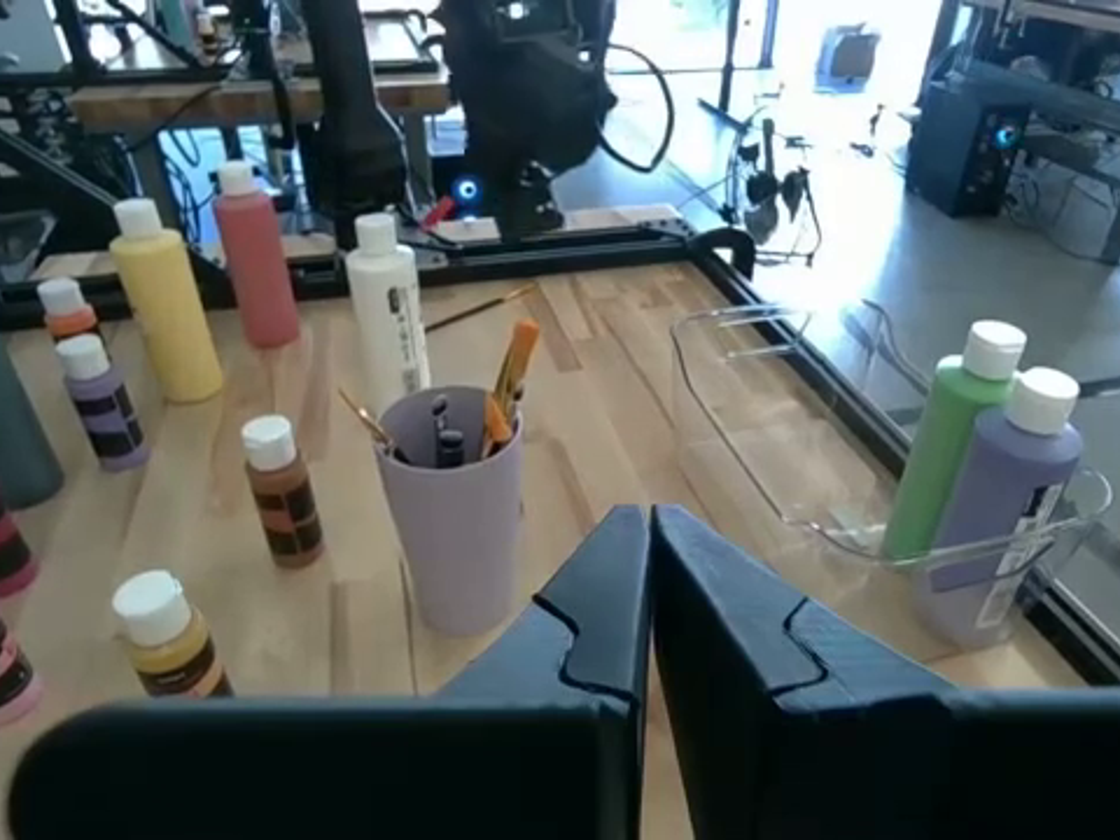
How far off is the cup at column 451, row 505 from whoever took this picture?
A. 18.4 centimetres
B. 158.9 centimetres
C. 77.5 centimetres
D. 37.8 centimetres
D
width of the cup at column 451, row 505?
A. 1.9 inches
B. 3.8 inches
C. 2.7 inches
C
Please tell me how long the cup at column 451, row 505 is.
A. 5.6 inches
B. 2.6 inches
A
